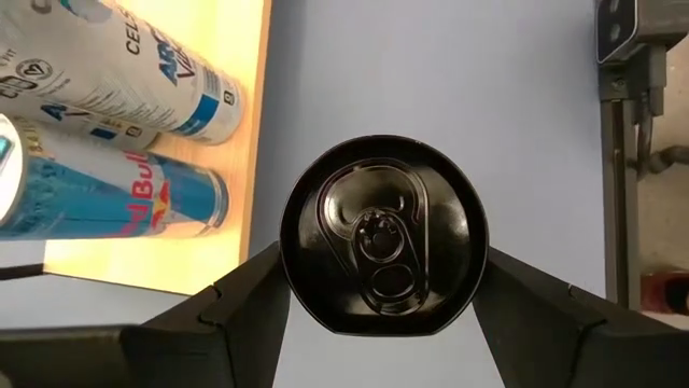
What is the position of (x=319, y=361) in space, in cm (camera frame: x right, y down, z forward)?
(-2.1, 12.2, 25.7)

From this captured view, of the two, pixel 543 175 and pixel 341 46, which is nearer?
pixel 543 175

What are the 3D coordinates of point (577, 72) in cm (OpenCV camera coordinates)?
(15.5, -8.4, 23.2)

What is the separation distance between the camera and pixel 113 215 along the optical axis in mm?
164

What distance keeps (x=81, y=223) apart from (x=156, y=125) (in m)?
0.07

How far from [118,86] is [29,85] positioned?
0.104 ft

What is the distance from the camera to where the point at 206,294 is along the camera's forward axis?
2.76 inches

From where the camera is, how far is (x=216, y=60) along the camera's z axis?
0.25 metres

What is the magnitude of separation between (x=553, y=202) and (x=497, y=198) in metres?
0.03

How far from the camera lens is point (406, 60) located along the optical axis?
0.873 ft

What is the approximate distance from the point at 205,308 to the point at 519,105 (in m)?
0.24

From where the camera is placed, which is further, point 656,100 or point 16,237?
point 656,100

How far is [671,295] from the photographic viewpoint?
201 mm

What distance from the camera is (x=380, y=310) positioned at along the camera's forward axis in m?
0.09

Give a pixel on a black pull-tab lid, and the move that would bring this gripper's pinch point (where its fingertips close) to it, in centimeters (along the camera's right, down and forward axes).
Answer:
(384,234), offset (-0.1, -1.0, -2.2)

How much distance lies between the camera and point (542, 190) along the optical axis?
22.9 cm

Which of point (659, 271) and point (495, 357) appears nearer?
point (495, 357)

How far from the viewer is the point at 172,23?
270mm
